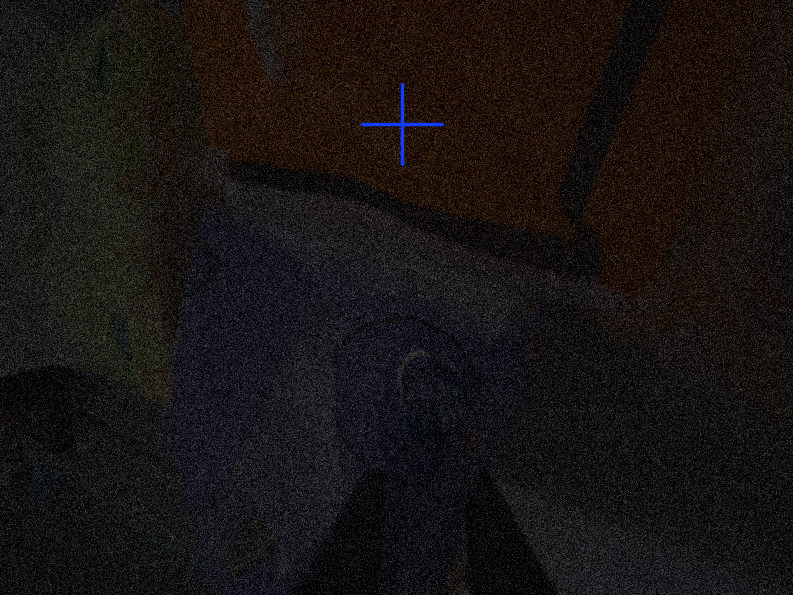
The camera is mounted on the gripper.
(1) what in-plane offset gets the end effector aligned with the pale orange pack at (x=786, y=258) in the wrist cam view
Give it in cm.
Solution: right: 5.7 centimeters, up: 6.9 centimeters
